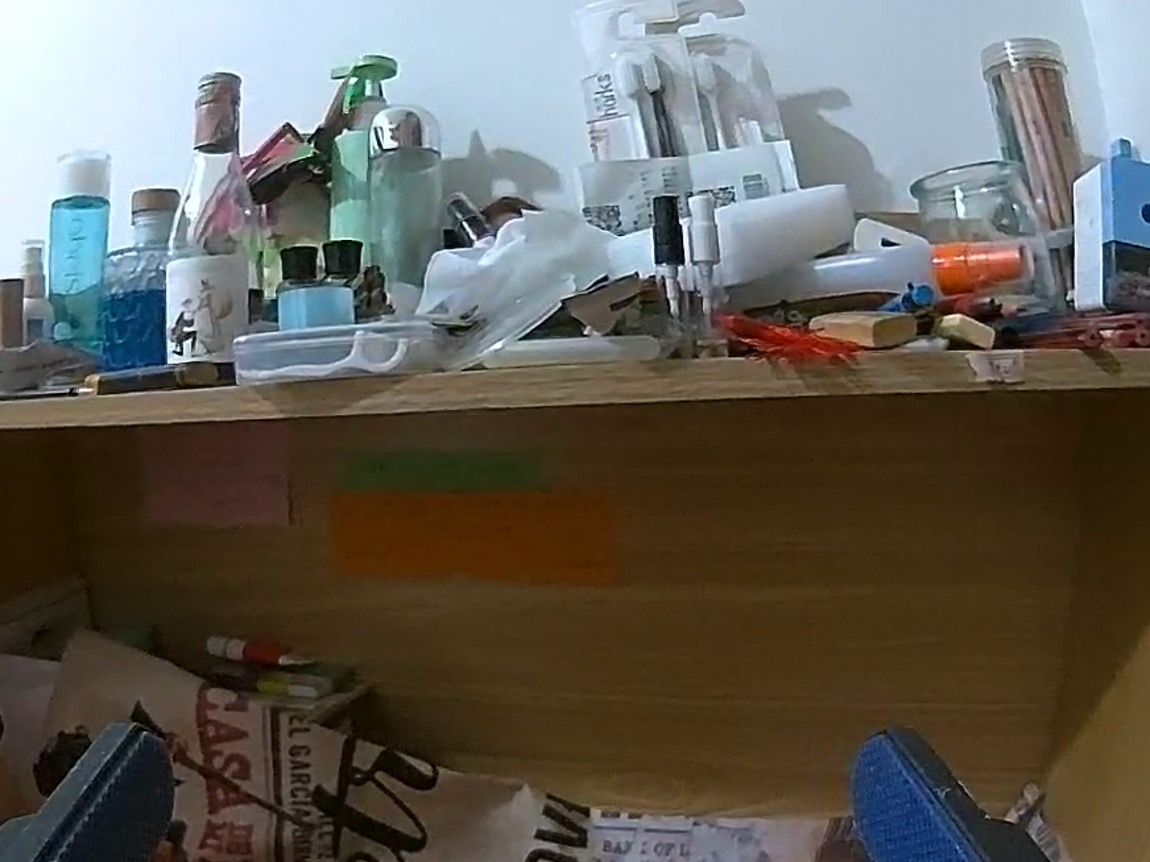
is the orange sticky note at (x=557, y=537) thinner than 0.1 m across
Answer yes or no.
=> yes
Estimate depth: the orange sticky note at (x=557, y=537). I need it in m.
=> 0.546
